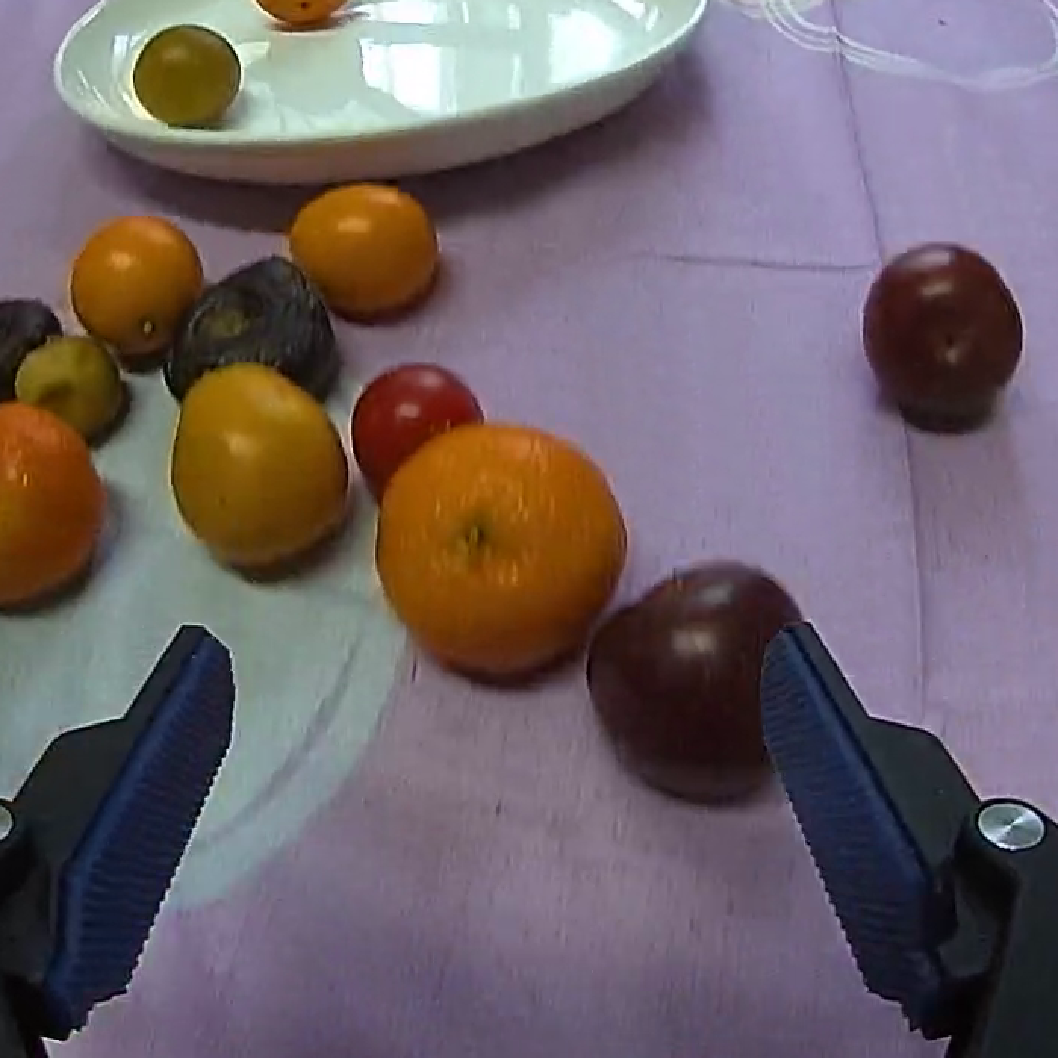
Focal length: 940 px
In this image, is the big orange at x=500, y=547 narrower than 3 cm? No
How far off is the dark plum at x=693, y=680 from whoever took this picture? 13.9 cm
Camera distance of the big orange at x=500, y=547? 15.5 cm
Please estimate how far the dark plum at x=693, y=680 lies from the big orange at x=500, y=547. 3.9 cm
